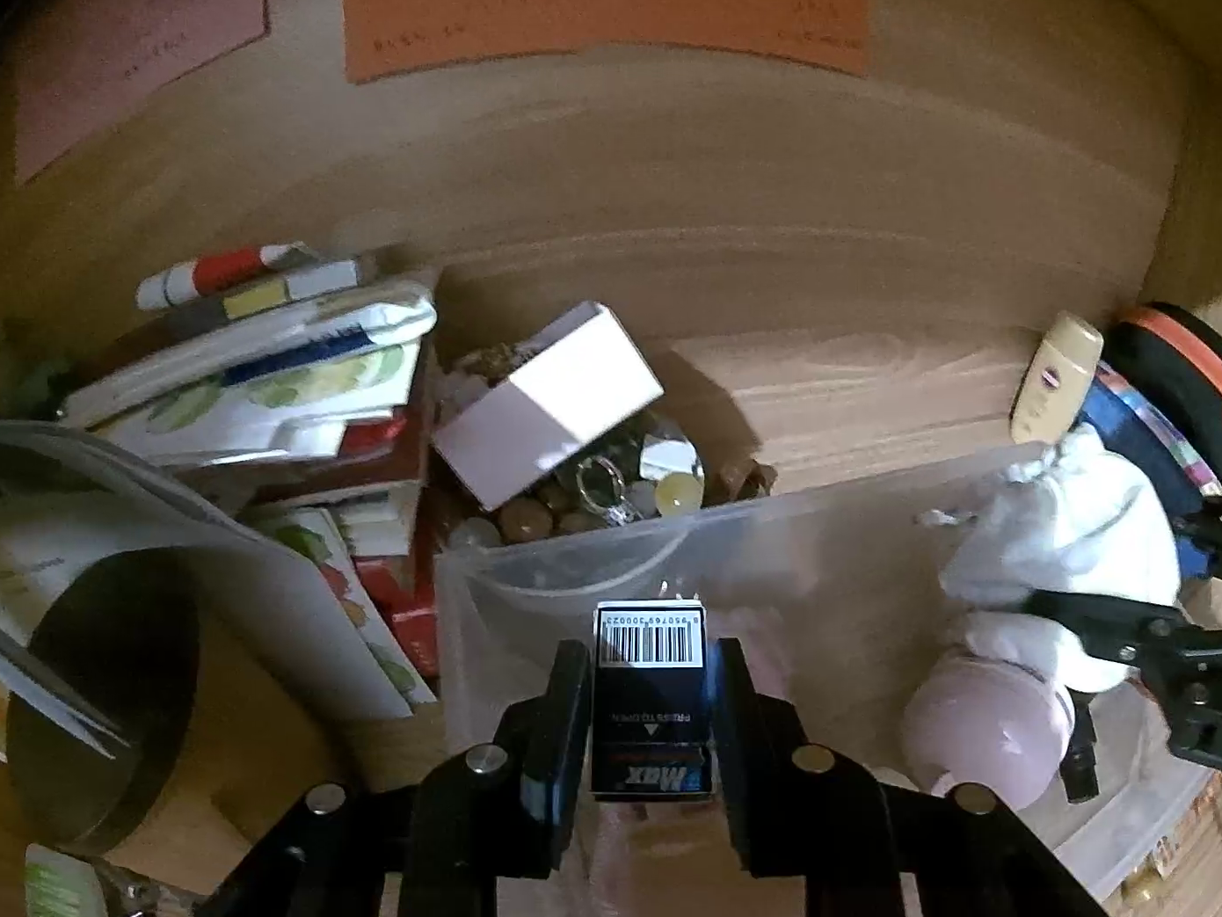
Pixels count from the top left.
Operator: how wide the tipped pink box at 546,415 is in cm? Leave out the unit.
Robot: 3
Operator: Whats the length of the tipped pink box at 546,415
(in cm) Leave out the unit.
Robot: 7
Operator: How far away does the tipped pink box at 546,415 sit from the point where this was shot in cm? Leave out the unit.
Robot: 17
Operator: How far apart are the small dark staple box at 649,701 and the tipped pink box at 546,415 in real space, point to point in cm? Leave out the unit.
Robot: 9
